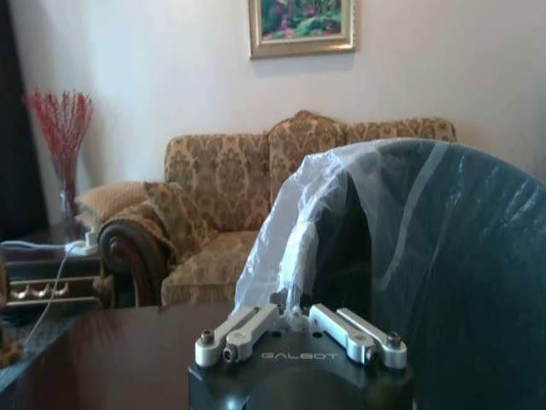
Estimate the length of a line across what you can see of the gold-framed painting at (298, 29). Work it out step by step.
True size ~ 78.9 cm
Edge pixels: (250, 29), (354, 29)
Apparent size = 354 - 250 = 104 px
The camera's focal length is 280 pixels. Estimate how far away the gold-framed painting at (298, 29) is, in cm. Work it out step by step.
Distance from the camera = focal length * true size / apparent size = 280 * 78.9 / 104 = 212.4 cm
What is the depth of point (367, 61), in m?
2.14
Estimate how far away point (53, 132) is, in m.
2.04
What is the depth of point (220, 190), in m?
1.94
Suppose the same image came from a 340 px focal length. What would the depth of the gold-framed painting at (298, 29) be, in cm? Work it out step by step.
Distance from the camera = focal length * true size / apparent size = 340 * 78.9 / 104 = 257.9 cm
